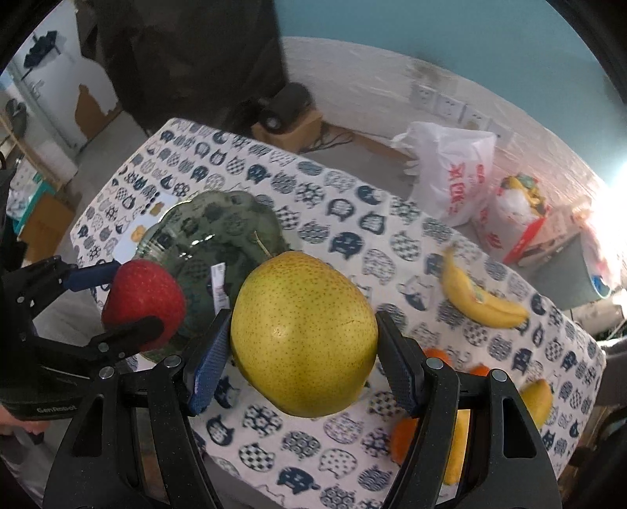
please estimate depth for pixel x=299, y=223
Roughly is fine.

around 33 cm

how far apart pixel x=172, y=361 and the cat-print tablecloth at x=352, y=219
Roughly is fine.

around 27 cm

depth of the cat-print tablecloth at x=352, y=219
Roughly is fine.

around 30 cm

Of the two, pixel x=172, y=361 and pixel x=455, y=260, which is closest to the camera?

pixel x=172, y=361

Compared to pixel x=174, y=331, how much farther from the lens is pixel x=260, y=186? Roughly is fine.

around 21 cm

Distance of pixel x=222, y=336 from camera < 5 cm?

no

Find the real distance, not the image one, between pixel x=174, y=331 and pixel x=225, y=340. Roughly is fine.

around 9 cm

